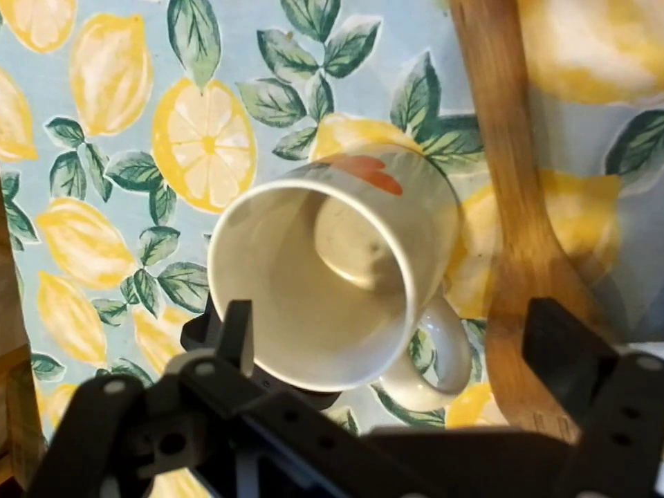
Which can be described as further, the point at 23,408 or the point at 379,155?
the point at 23,408

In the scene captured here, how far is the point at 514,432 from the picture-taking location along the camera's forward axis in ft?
0.323

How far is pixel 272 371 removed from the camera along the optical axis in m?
0.188

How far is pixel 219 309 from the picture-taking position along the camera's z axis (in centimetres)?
19.6

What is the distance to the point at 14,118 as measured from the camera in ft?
1.114

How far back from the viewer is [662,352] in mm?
205

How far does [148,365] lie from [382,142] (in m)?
0.246

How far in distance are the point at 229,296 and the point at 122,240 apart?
172 millimetres

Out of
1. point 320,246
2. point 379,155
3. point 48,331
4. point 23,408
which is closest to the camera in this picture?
point 379,155

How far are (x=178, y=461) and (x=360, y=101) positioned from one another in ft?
0.602

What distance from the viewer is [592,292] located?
23.3cm

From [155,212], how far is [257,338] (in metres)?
0.156

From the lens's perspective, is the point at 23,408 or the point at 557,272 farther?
the point at 23,408

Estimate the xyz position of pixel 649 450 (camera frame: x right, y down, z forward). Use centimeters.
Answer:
(5.1, 3.3, 8.5)

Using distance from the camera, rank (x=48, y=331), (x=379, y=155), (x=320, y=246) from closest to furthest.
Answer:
1. (x=379, y=155)
2. (x=320, y=246)
3. (x=48, y=331)

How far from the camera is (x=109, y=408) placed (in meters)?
0.097

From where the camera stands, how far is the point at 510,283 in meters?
0.236

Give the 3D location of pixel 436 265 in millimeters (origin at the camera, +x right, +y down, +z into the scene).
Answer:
(39, 6, 194)

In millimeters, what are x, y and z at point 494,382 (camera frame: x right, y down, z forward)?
(80, 67, 258)

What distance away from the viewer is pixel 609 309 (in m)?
0.234

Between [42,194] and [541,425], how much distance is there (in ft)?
1.143

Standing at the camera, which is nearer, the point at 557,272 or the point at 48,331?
the point at 557,272
